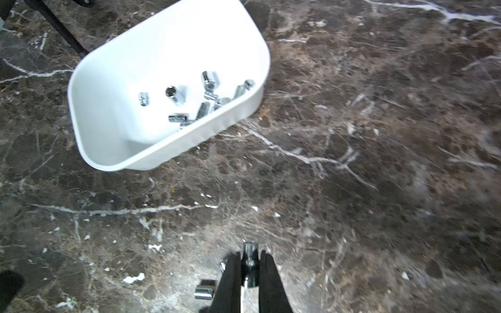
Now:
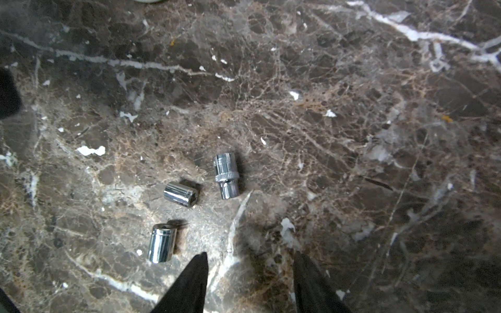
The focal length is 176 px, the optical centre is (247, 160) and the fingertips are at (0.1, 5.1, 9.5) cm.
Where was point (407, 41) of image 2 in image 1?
[305, 164]
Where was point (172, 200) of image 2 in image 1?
[200, 298]
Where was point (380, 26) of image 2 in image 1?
[290, 158]
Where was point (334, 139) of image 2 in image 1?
[283, 229]
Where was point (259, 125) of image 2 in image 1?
[240, 232]
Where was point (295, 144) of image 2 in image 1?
[263, 238]
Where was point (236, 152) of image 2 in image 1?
[230, 252]
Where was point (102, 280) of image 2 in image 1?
out of view
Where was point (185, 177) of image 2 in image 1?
[203, 278]
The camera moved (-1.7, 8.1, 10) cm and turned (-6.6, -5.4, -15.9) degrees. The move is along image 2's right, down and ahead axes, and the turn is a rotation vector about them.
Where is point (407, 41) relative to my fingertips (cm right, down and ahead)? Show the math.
In image 1: (305, 164)
Lens distortion: small
Without the rotation = (305, 164) rotated by (6.6, 5.4, 15.9) degrees = (323, 162)
Parallax in y = 162 - 41 = 121 px
Pixels from centre = 162 - 160 = 2 px
Depth = (focal length * move down - pixels from centre * move ahead) / parallax = (176 * 8.1 - 2 * 10) / 121 = (1425.6 - 20) / 121 = 1405.6 / 121 = 11.6 cm
Right of the camera ~ 10.6 cm
Down from the camera ~ -7.3 cm
Offset = (right, down, depth) - fingertips = (10.6, -7.3, 11.6) - (0.1, 5.1, 9.5) = (10.5, -12.4, 2.1) cm
Between the fingers? no
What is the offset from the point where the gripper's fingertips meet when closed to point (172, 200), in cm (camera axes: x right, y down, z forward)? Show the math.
In image 1: (200, 298)
Lens distortion: small, but non-square pixels can throw off triangulation
Estimated depth ~ 12.7 cm
Right of the camera ~ -5.5 cm
Down from the camera ~ 2.7 cm
Offset = (right, down, depth) - fingertips = (-5.5, 2.7, 12.7) - (0.1, 5.1, 9.5) = (-5.6, -2.4, 3.2) cm
Between the fingers? no
